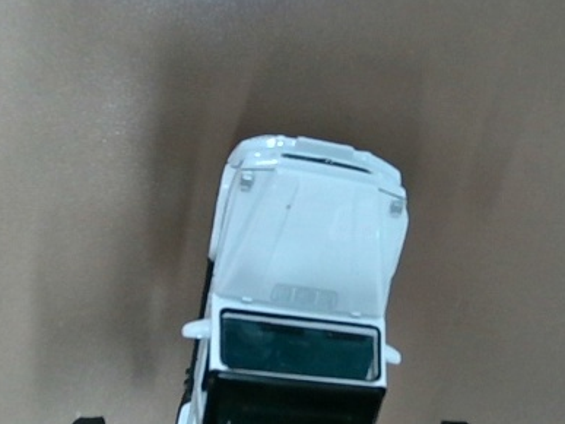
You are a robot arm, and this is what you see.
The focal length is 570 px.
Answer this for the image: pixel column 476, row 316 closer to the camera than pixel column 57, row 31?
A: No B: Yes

A

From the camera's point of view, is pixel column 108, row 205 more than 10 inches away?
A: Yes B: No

B

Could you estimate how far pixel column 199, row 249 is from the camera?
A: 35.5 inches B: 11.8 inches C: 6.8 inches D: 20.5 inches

C

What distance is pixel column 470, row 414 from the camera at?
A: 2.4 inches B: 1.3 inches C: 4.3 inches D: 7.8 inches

D

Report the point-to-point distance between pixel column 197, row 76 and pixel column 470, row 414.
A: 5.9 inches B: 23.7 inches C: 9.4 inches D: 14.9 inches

A

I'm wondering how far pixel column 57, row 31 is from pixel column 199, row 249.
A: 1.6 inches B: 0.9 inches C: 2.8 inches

C

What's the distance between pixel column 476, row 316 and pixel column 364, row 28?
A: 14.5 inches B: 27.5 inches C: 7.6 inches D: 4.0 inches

D

